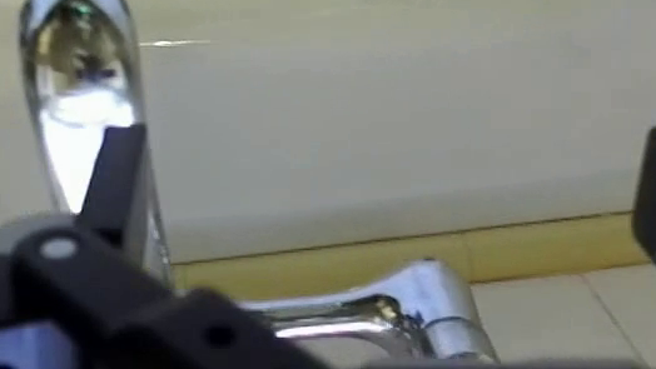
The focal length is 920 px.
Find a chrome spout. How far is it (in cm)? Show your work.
Location: (79, 38)
Edges: (28, 101), (141, 83)
Span in the image = sqrt((141 - 28)^2 + (101 - 83)^2) = 114 px
Physical span: about 2.6 cm
Distance from the camera = focal length * physical span / span in the image = 920 * 2.6 / 114 = 21.0 cm
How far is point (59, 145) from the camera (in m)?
0.217
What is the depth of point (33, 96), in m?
0.213
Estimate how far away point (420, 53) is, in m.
0.608
